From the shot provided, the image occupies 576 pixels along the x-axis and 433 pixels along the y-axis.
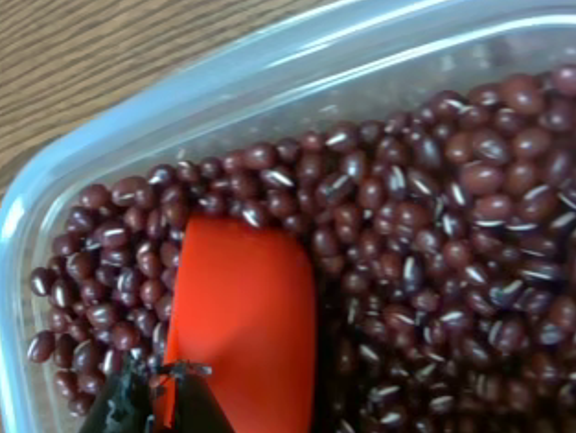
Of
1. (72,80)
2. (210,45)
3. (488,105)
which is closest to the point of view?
(488,105)

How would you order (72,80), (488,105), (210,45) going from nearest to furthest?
(488,105), (210,45), (72,80)

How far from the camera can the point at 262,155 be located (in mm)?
138

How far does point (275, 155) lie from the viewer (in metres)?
0.139

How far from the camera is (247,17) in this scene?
185 millimetres

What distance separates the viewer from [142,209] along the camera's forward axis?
0.141 metres

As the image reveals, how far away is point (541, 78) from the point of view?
4.71 inches

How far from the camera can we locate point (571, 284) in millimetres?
126

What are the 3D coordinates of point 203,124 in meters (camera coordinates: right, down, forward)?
(-0.017, -0.019, 0.119)

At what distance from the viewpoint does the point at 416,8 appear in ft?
0.299

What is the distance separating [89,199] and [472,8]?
0.297ft

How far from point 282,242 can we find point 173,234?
0.026 metres

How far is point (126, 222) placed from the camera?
0.142m

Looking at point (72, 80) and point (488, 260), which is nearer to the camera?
point (488, 260)

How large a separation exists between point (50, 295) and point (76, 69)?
10.7 centimetres

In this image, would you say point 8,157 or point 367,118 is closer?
point 367,118

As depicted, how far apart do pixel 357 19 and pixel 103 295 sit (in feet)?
0.297

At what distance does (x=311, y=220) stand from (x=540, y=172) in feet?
0.153

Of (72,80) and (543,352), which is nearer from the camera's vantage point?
(543,352)

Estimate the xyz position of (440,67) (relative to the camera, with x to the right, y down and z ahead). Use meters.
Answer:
(0.026, -0.026, 0.111)

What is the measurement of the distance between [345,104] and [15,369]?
0.319 ft

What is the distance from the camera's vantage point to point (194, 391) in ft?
0.275

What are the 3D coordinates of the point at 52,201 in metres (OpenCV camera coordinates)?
(-0.055, -0.003, 0.134)
